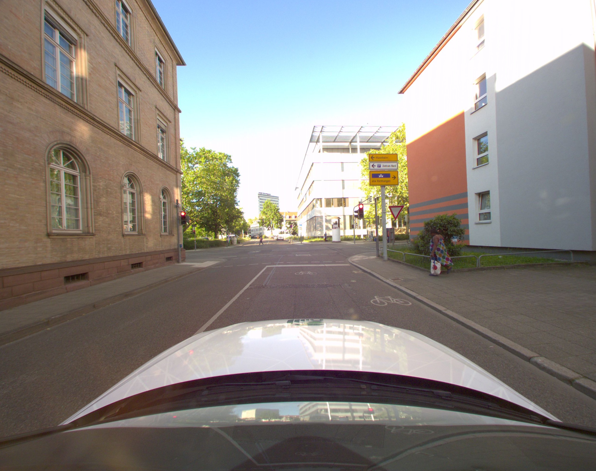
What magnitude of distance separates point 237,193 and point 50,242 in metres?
30.7

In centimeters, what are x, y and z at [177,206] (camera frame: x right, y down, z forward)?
(-782, -170, 1401)

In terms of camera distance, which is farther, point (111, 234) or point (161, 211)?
point (161, 211)

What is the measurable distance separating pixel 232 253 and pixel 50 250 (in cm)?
1533

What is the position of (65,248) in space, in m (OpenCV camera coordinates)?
(-7.29, 0.44, 6.86)

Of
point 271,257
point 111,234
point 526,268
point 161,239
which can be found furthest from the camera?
point 271,257

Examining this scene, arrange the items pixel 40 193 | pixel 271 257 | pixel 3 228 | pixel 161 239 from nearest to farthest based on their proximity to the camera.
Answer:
pixel 3 228 < pixel 40 193 < pixel 161 239 < pixel 271 257

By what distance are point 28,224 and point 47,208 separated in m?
0.68

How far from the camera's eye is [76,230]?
24.5 feet

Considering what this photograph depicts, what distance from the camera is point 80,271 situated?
23.7 ft

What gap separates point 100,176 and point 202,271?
5443mm

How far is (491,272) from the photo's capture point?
7060 mm

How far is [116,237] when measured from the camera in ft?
29.6

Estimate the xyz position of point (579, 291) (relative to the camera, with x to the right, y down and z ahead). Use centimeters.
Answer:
(589, 119, 474)

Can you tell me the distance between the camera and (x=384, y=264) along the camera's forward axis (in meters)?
10.2

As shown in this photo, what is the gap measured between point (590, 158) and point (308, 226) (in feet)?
170

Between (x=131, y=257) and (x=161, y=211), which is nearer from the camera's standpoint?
(x=131, y=257)

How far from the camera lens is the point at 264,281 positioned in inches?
294

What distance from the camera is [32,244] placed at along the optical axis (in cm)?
593

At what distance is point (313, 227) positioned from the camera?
2012 inches

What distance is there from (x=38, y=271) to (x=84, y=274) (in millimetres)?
1697

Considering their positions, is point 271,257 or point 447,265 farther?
point 271,257

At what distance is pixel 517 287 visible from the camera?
535 cm
